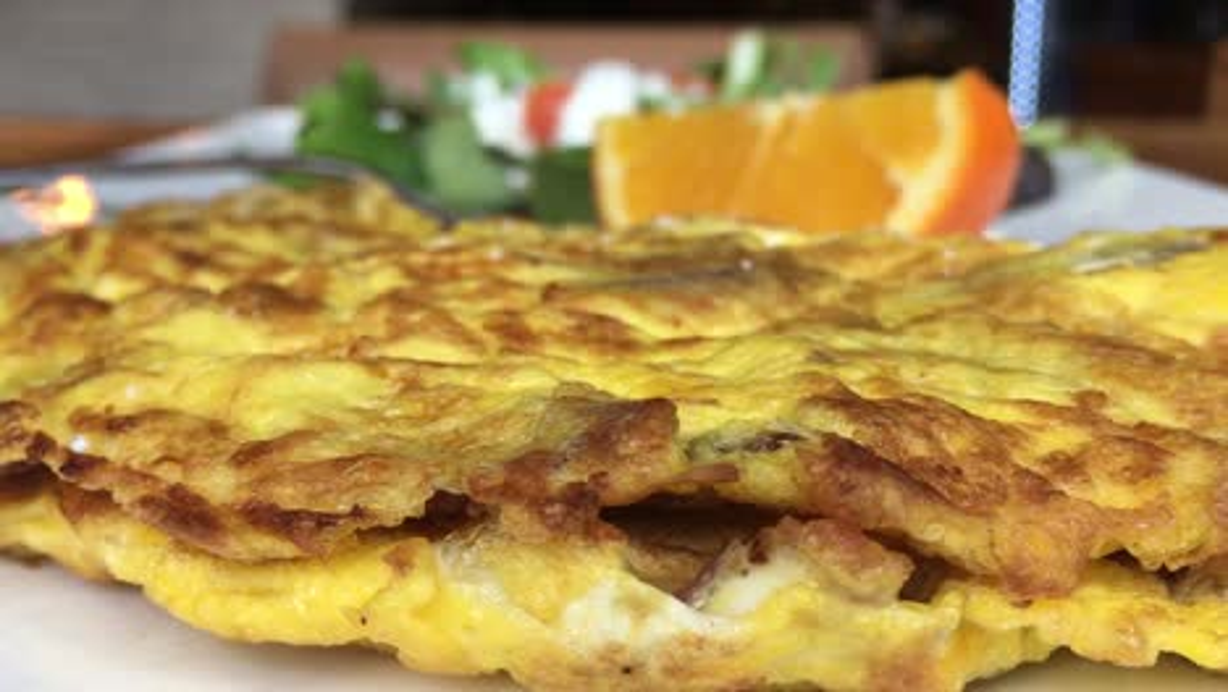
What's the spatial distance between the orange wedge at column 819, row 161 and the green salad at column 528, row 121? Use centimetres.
10.6

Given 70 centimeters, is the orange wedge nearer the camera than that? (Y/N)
Y

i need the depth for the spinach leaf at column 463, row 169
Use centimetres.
43.1

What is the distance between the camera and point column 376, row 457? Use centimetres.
24.0

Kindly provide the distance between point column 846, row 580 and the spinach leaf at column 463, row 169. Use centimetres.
21.0

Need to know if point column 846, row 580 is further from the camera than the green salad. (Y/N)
N

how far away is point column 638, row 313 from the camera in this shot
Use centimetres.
26.6

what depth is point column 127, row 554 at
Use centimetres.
24.7

